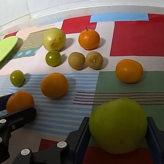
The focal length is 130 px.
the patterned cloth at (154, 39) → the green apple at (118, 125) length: 221 mm
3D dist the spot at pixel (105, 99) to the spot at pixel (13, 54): 300 mm
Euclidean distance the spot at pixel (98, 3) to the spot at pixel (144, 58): 243 mm
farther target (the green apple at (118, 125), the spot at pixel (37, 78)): The spot at pixel (37, 78)
